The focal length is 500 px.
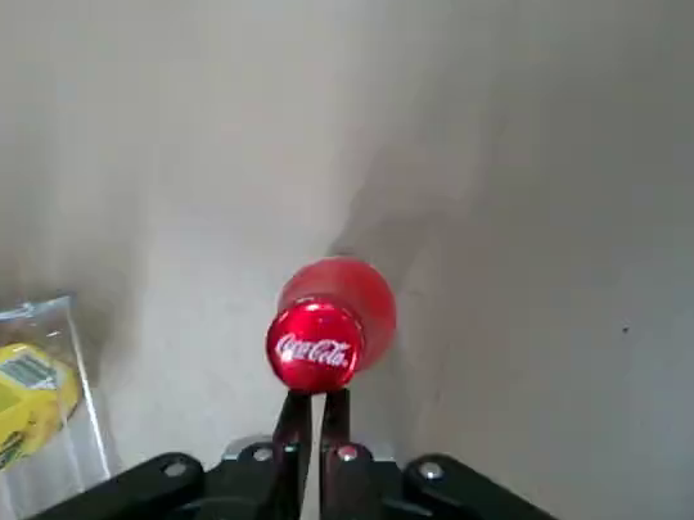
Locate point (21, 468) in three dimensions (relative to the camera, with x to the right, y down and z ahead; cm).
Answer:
(-22.7, 14.5, 34.5)

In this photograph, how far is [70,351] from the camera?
0.332 m

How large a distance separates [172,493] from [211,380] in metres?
0.244

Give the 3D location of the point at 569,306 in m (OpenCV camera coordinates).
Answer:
(0.144, 0.030, 0.321)

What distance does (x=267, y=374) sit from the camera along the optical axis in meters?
0.333

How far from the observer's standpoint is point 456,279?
321 millimetres

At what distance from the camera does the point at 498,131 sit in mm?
310

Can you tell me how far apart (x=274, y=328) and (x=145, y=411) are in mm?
247

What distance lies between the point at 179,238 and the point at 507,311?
21.8 cm

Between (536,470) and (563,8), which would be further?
(536,470)

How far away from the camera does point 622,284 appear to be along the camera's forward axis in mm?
318

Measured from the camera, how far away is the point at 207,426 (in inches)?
13.31

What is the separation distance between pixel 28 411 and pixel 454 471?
278 millimetres

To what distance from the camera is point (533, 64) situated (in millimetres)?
305

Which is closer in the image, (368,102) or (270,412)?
(368,102)

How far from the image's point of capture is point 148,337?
33.2cm

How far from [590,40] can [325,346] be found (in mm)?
278

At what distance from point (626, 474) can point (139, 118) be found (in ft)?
1.300

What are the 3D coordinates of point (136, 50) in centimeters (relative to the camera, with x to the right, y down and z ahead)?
(-13.3, -13.3, 31.2)

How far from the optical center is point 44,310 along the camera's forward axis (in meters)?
0.330
